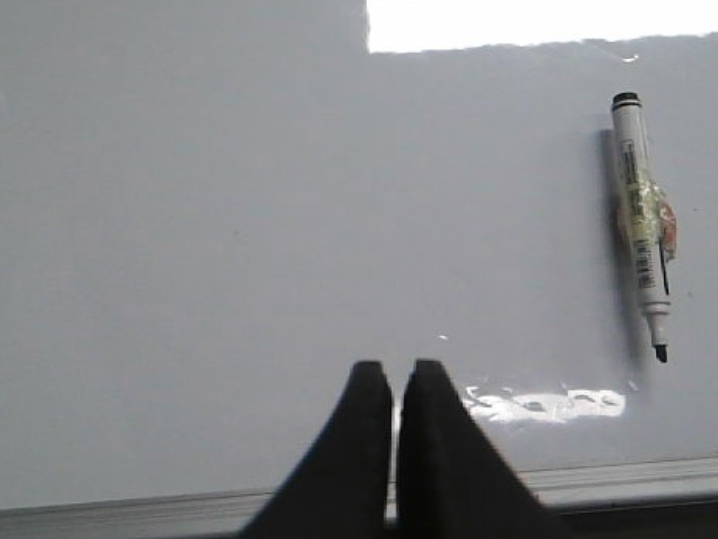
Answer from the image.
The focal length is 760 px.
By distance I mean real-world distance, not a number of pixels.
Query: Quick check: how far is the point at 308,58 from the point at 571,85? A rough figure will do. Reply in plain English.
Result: The distance separating the point at 308,58 and the point at 571,85 is roughly 15 centimetres.
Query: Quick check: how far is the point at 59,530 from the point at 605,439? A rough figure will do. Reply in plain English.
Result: The distance separating the point at 59,530 and the point at 605,439 is roughly 24 centimetres.
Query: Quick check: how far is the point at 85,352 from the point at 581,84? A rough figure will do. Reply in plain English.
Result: The distance separating the point at 85,352 and the point at 581,84 is roughly 29 centimetres.
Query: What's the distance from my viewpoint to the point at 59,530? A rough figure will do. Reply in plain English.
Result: Along the camera's viewing axis, the point at 59,530 is 34 centimetres out.
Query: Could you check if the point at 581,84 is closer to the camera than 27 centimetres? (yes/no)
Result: No.
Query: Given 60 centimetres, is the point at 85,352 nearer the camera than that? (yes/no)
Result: Yes.
